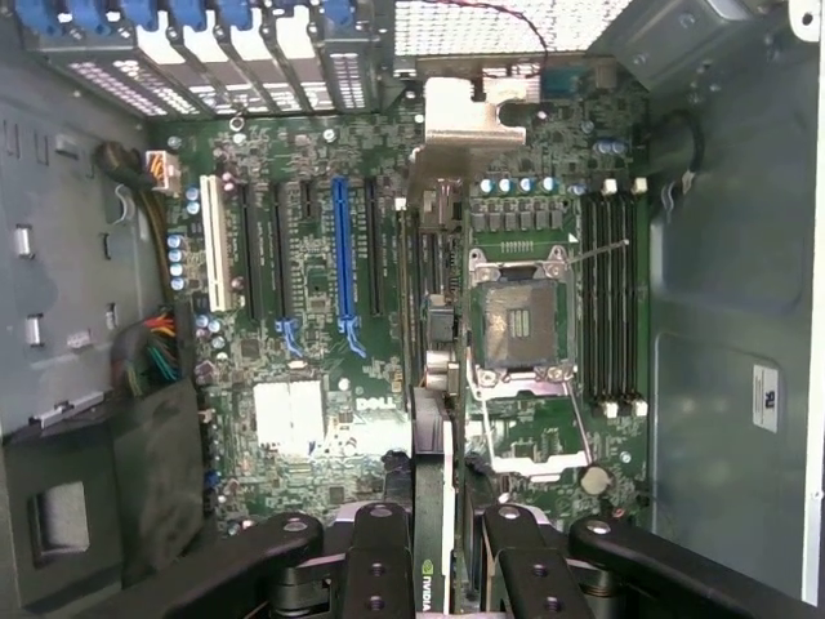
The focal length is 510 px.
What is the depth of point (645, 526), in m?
0.361
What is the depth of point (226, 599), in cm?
8.2
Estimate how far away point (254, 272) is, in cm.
33.4
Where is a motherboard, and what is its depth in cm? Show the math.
Position in the image: (307, 271)
Opposite edges: (194, 320), (647, 302)
Size in pixels = √((647 − 194)² + (320 − 302)²) = 453 px
Physical size ≈ 30.4 cm
Distance = focal length × physical size / size in pixels = 510 × 30.4 / 453 = 34.2 cm
